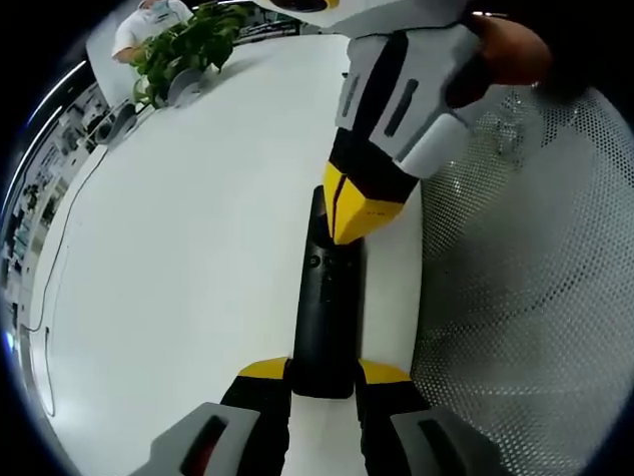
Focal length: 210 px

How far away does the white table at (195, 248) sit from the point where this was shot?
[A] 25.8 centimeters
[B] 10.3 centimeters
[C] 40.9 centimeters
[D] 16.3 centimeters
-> [D]
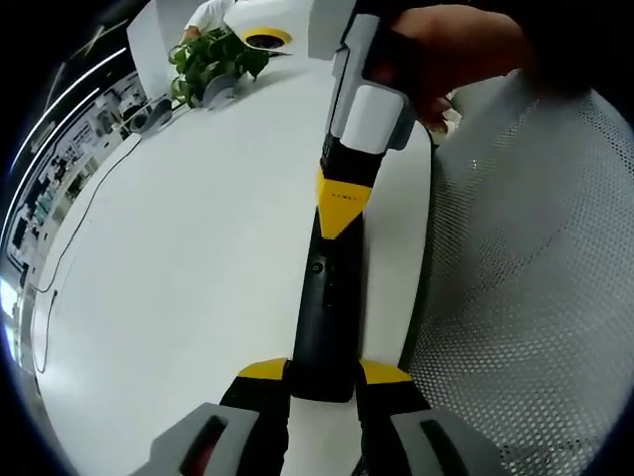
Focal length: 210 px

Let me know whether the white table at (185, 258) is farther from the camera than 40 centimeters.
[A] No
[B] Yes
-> [A]
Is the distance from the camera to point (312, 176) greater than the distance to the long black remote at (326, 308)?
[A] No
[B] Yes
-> [B]
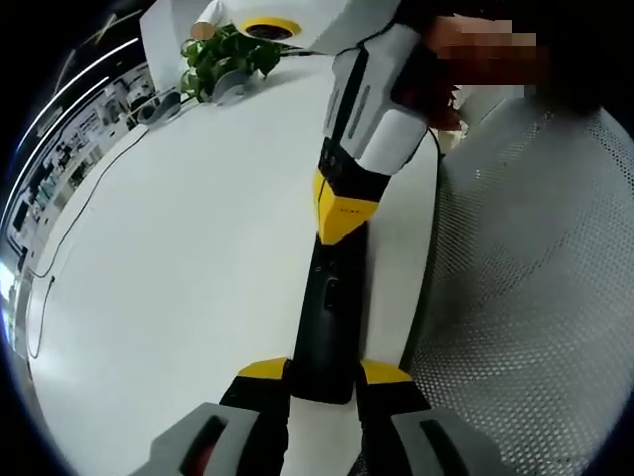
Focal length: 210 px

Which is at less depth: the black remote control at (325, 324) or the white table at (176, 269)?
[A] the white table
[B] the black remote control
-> [B]
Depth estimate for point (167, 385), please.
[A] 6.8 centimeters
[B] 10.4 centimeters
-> [B]
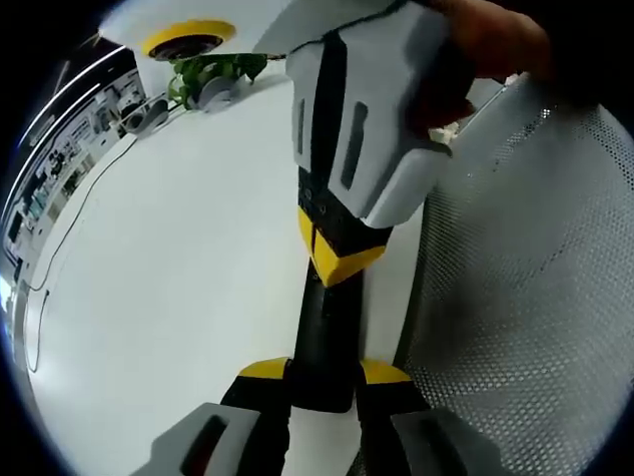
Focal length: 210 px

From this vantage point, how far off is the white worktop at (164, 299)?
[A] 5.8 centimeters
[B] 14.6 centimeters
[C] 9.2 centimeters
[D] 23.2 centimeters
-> [B]
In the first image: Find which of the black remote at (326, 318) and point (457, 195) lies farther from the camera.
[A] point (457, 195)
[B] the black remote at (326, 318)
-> [A]
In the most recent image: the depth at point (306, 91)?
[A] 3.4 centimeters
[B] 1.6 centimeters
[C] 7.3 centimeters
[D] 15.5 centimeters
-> [C]
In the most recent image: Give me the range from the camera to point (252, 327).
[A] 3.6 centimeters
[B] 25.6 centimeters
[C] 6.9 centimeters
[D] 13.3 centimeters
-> [D]
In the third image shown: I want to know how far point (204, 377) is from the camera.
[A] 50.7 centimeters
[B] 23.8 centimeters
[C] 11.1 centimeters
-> [C]
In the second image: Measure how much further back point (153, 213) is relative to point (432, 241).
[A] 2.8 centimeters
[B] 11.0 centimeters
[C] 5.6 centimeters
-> [C]
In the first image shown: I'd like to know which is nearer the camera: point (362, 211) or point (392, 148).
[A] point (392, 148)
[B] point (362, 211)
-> [A]
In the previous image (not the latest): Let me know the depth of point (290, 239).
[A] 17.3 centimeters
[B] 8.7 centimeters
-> [A]
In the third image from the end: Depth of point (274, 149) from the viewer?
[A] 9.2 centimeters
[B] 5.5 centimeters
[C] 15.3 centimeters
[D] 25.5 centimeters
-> [D]
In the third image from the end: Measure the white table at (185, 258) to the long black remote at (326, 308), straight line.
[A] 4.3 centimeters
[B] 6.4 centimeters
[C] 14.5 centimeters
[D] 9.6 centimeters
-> [C]
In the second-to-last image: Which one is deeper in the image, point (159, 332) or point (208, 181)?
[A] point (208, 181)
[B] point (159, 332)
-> [A]
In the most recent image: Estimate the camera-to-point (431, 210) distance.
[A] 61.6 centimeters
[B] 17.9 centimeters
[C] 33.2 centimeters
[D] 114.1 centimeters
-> [B]
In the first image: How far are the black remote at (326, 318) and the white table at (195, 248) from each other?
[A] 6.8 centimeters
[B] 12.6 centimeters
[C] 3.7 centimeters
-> [B]
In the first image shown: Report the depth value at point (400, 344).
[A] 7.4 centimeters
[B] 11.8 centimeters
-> [B]
